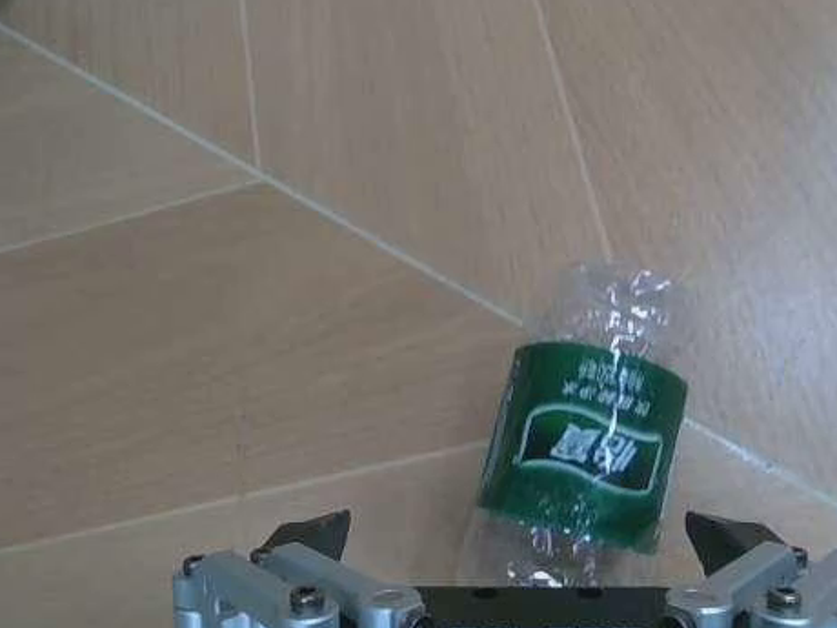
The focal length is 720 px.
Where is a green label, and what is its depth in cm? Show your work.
Position in the image: (592, 415)
Edge pixels: (563, 529), (608, 352)
Size in pixels = sqrt((608 - 563)^2 + (529 - 352)^2) = 183 px
True size: about 5.4 cm
Depth = focal length * true size / size in pixels = 720 * 5.4 / 183 = 21.2 cm
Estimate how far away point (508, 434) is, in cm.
22.3
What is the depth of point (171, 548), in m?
0.28
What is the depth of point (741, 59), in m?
0.31
